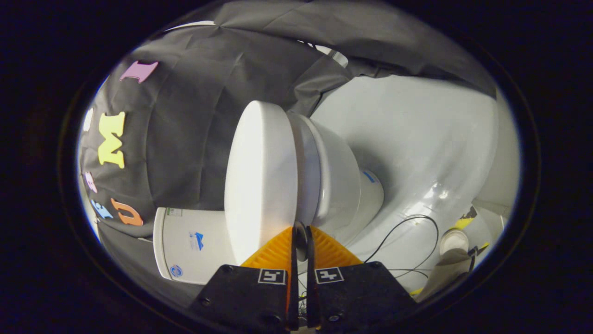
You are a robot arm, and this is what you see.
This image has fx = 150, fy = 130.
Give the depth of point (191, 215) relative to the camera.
roughly 0.435 m
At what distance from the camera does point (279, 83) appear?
roughly 0.766 m
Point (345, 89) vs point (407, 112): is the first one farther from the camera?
yes
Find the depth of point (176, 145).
roughly 0.657 m
